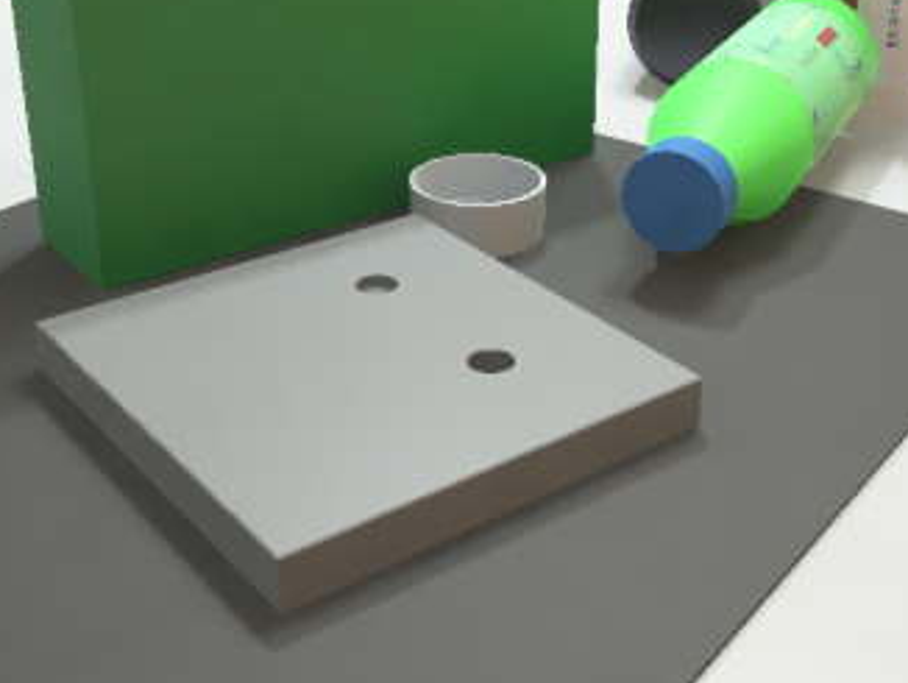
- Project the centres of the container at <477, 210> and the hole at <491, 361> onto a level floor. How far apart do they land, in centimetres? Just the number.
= 10.3
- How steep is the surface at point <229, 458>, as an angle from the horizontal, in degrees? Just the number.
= 0
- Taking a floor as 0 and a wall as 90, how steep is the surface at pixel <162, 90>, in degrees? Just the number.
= 90
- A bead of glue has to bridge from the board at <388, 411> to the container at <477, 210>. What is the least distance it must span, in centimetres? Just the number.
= 0.4
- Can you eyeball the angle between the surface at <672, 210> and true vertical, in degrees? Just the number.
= 0
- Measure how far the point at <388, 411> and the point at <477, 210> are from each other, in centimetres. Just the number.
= 10.6
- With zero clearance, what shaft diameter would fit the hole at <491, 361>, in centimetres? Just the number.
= 1.1
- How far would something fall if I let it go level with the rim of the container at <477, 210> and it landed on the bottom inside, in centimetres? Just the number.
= 1.3
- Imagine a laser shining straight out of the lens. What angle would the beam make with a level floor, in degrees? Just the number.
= 29
